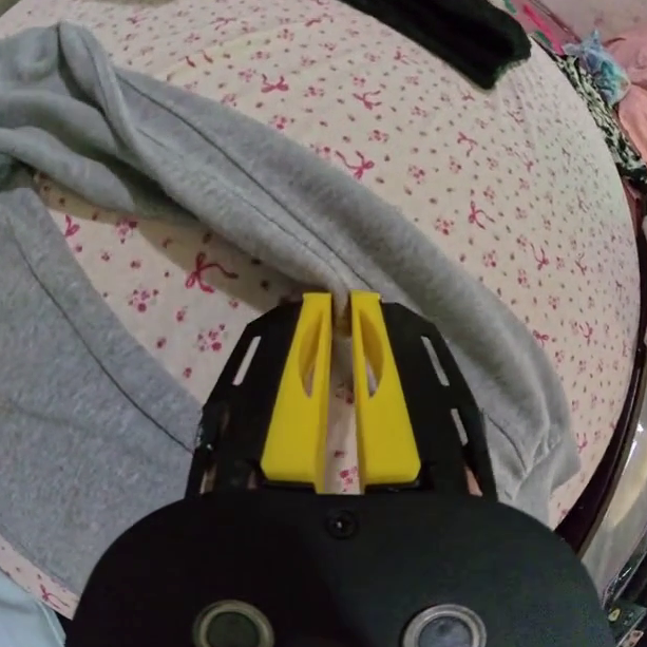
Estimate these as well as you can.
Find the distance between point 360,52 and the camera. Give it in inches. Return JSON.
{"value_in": 9.8}

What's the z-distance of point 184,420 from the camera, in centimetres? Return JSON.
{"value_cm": 17.4}

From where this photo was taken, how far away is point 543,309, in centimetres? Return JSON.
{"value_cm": 25.8}

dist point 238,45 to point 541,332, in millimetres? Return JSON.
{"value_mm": 441}

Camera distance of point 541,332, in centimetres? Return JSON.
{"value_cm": 25.3}

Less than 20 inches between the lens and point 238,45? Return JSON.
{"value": true}

